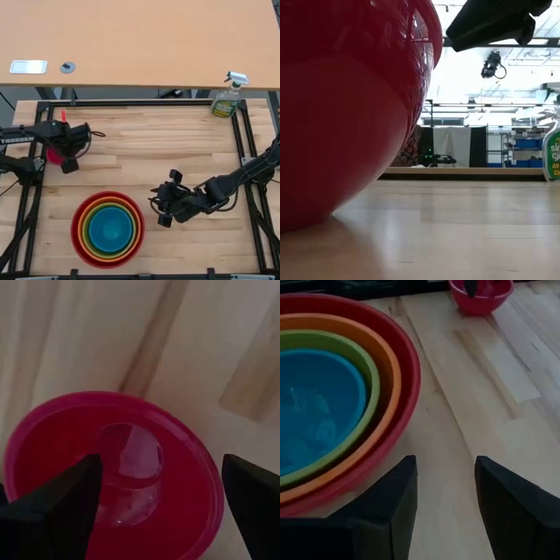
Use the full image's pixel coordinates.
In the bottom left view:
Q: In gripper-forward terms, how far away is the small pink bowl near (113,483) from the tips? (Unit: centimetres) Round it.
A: 4
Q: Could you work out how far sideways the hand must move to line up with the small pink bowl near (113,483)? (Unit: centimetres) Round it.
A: 3 to the left
